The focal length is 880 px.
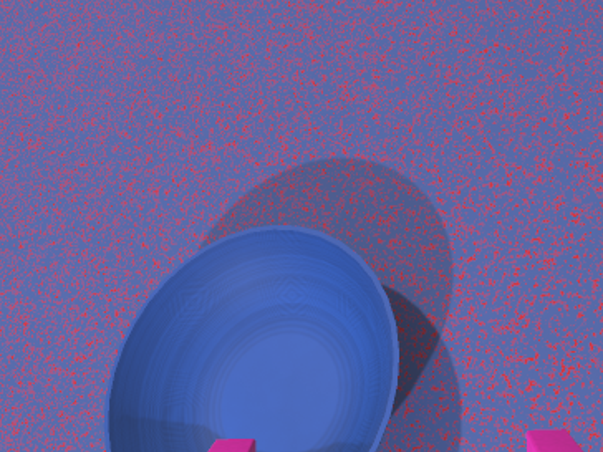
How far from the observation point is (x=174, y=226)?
0.608 metres

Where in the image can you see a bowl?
(257, 371)

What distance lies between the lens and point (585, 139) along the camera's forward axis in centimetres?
48.6

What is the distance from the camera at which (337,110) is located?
58.4 centimetres

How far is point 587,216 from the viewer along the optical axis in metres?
0.466

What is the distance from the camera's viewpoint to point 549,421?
16.86 inches

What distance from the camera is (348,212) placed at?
1.782 ft

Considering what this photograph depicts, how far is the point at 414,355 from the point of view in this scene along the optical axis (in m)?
0.479
